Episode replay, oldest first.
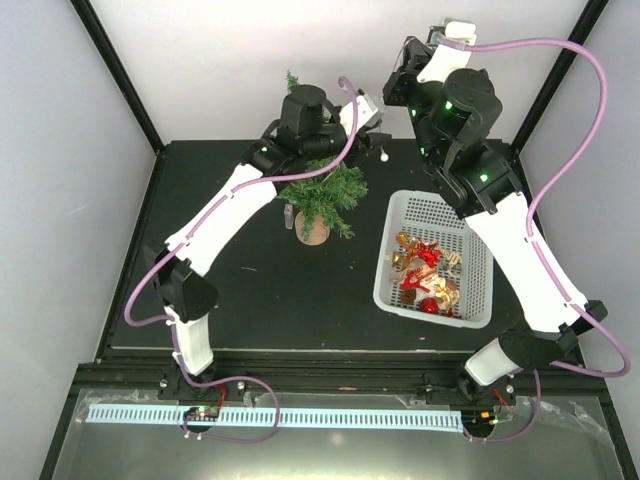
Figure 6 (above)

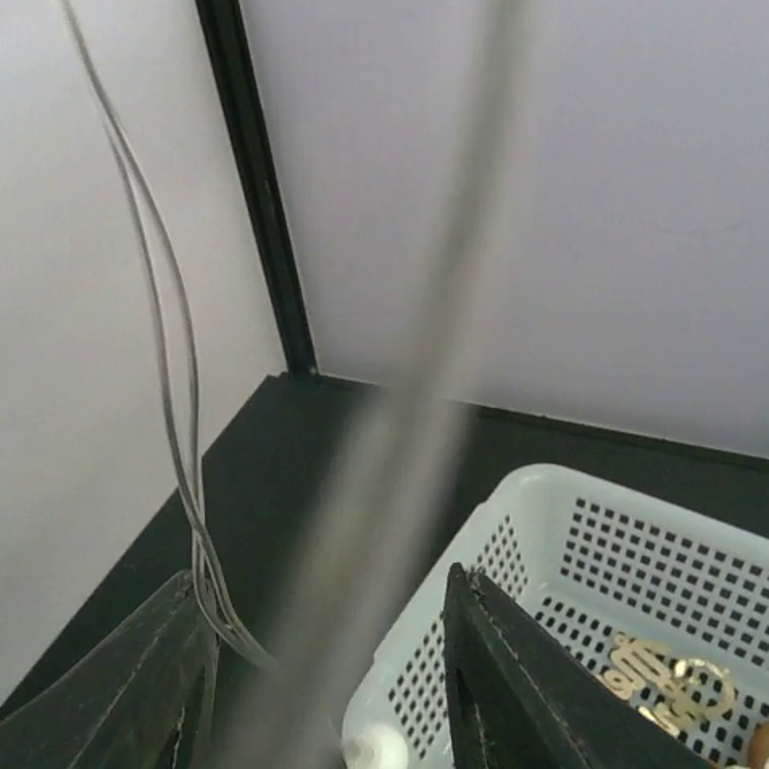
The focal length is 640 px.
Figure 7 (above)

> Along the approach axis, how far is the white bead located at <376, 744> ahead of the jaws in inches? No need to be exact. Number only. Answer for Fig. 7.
7
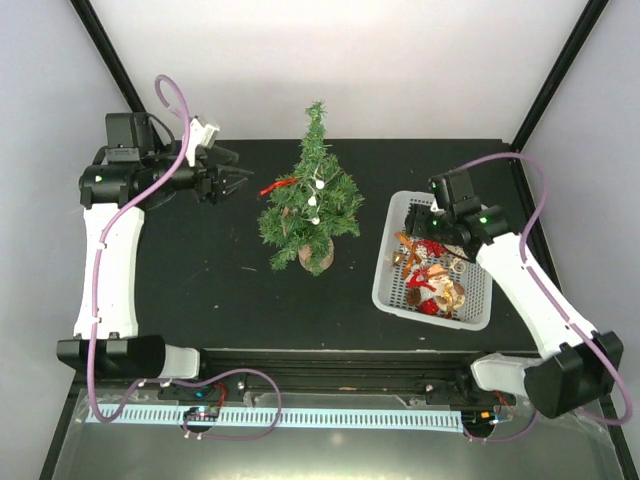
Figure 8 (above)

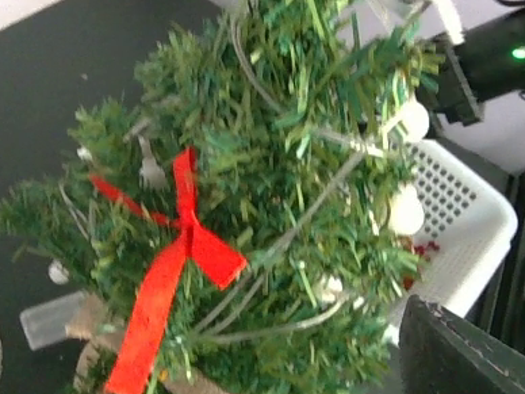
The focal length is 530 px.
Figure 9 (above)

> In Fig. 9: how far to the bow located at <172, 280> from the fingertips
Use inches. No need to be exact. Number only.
4
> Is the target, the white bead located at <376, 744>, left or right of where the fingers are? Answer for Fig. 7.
right
